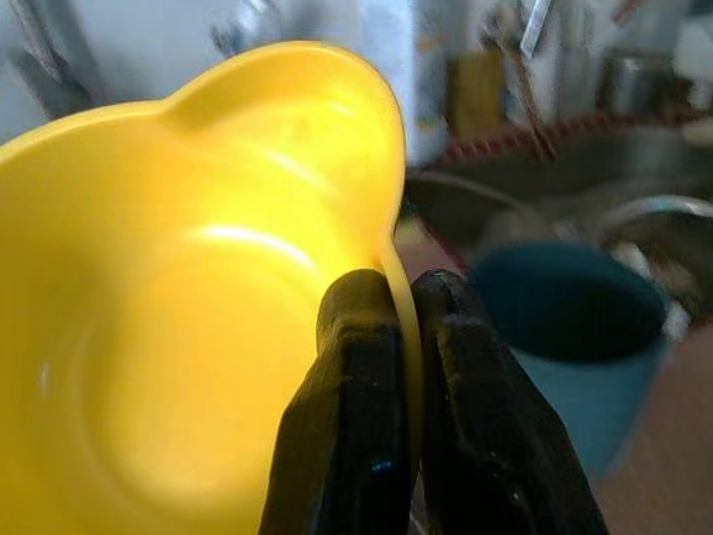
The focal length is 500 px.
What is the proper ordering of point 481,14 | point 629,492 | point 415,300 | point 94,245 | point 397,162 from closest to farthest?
point 415,300
point 397,162
point 94,245
point 629,492
point 481,14

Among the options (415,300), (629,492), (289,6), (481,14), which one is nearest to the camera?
(415,300)

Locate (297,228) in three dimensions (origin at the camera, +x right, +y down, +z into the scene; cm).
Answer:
(-1.6, -1.1, 13.7)

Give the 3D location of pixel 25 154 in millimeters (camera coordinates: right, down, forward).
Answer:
(-75, -25, 112)

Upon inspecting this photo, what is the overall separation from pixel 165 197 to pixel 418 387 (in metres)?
0.092

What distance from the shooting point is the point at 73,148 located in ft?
0.379

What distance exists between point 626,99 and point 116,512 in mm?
708

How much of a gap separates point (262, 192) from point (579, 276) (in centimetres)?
16.9

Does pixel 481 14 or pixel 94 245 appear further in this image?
pixel 481 14

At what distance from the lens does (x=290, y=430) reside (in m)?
0.063

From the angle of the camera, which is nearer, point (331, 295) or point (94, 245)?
point (331, 295)

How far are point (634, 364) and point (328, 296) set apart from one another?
0.136m

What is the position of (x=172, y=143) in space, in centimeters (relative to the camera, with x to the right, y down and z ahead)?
(-4.6, -3.1, 12.3)

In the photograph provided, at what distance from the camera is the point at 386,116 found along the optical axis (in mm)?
110

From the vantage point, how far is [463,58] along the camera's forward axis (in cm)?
57.2

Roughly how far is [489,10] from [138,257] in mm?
573

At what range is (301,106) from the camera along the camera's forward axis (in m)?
0.119

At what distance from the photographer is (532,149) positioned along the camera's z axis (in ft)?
1.940

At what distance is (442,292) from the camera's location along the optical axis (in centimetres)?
8.4

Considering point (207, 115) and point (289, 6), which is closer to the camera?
point (207, 115)

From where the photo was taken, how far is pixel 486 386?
6.3 centimetres

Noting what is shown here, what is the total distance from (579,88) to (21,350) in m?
0.646

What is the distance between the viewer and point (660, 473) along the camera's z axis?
237 millimetres
